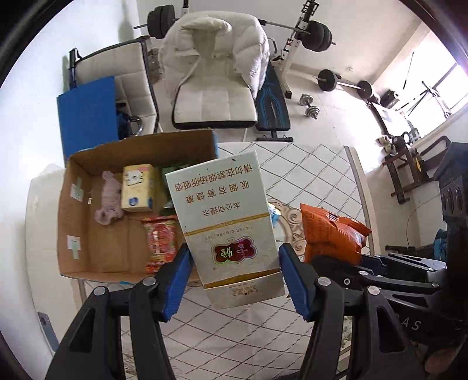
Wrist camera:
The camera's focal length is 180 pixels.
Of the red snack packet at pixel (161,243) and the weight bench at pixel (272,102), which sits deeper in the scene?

It would be the weight bench.

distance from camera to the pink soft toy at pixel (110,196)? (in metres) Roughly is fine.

0.33 m, roughly.

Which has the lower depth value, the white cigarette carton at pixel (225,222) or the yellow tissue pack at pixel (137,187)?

The white cigarette carton is closer.

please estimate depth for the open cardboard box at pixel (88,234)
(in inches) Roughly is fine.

Close to 12 in.

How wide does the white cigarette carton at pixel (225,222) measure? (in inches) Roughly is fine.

It's about 2 in across.

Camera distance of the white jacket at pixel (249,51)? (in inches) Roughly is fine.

Estimated at 28 in.

